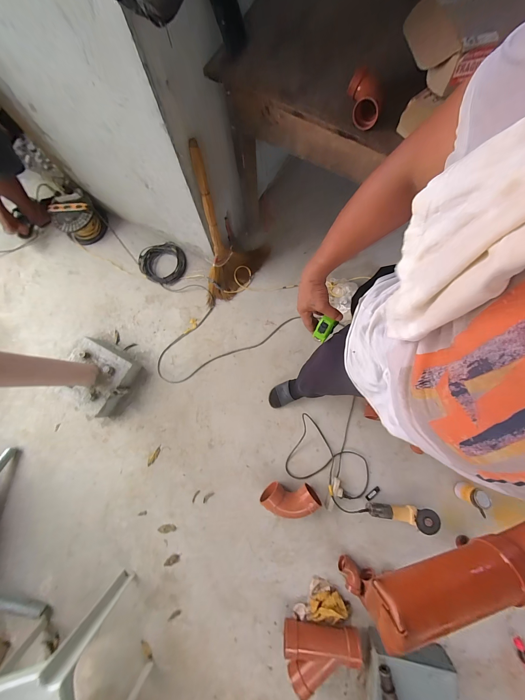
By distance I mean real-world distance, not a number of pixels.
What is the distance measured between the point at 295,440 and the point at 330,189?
1299mm

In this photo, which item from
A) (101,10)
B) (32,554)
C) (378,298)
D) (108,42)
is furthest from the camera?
(32,554)

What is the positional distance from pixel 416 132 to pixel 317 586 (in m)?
1.453

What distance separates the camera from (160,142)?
2.470 ft

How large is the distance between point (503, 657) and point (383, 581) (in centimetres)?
114.9

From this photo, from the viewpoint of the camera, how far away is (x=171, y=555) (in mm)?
1097

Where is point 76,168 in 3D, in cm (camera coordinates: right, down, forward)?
(-83.1, -80.9, 112.9)

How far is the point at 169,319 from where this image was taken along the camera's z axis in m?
1.331

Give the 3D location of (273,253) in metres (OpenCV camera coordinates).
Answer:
(0.061, -0.521, 1.361)

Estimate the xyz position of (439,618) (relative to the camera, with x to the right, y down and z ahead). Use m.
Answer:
(0.326, 0.494, 0.465)

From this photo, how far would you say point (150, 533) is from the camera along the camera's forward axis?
110.9 centimetres

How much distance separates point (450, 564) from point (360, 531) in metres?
0.724

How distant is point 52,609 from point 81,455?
56.8 cm

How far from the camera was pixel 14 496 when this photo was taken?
113.0 centimetres

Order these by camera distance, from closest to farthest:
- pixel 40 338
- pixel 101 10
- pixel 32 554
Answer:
pixel 101 10
pixel 32 554
pixel 40 338

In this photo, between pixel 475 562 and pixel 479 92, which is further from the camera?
pixel 475 562

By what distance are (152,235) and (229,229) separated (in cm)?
43.5

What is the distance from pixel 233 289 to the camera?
52.78 inches

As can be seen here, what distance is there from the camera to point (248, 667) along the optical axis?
1013 mm

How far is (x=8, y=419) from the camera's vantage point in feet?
3.887

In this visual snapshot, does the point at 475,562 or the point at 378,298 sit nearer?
the point at 378,298

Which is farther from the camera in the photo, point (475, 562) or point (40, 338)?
point (40, 338)

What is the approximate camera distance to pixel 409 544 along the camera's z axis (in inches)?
44.97
